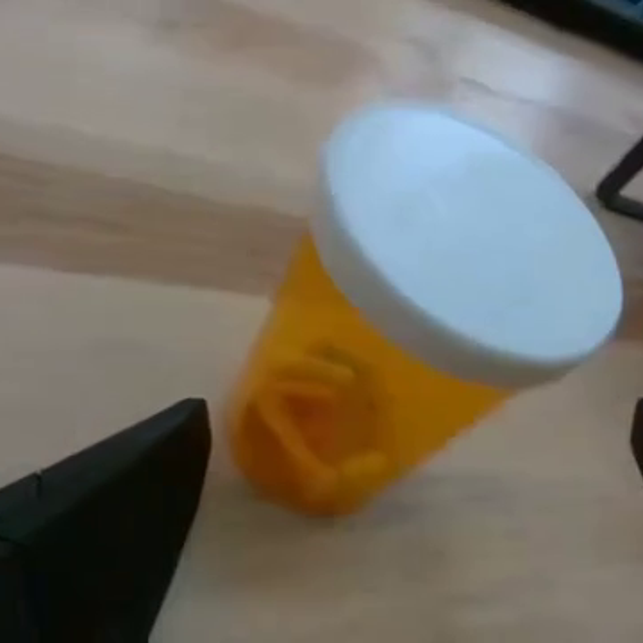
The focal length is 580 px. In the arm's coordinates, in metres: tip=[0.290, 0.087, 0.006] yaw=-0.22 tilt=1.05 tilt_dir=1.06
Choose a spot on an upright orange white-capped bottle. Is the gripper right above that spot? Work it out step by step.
Upright orange white-capped bottle: at (406, 331)
Spot straight below the gripper: (421, 427)
Gap right in the picture ≈ -0.025 m
Gap up in the picture ≈ -0.010 m, ignoring height (the point only appears above the landing spot because of the viewpoint)
Picture right, in the arm's axes = (cos(yaw), sin(yaw)) = (cos(-0.22), sin(-0.22)) = (0.976, -0.218)
Picture up, in the arm's axes = (-sin(yaw), cos(yaw)) = (0.218, 0.976)
Move = gap right × picture right + gap up × picture up = -0.025 × (0.976, -0.218) + (-0.010) × (0.218, 0.976) = (-0.027, -0.004) m
Goal = tip + move = (0.290, 0.087) + (-0.027, -0.004) = (0.263, 0.083) m
Length of the move = √((-0.027)² + (-0.004)²) = 0.027 m
Lined up (within 0.02 m)? 0.027 ≥ 0.02, so no
